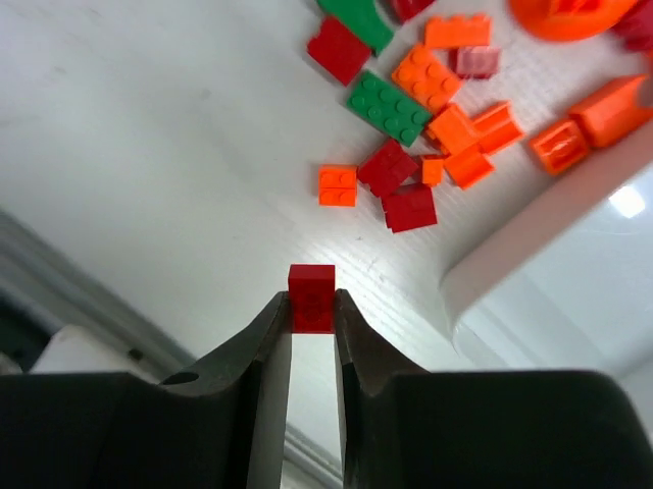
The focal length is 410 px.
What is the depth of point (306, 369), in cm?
22.0
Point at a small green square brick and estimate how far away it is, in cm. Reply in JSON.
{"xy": [380, 102], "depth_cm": 15.8}
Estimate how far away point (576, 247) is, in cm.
17.6
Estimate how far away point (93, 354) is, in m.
0.226
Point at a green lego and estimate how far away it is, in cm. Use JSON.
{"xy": [357, 14], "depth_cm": 14.3}
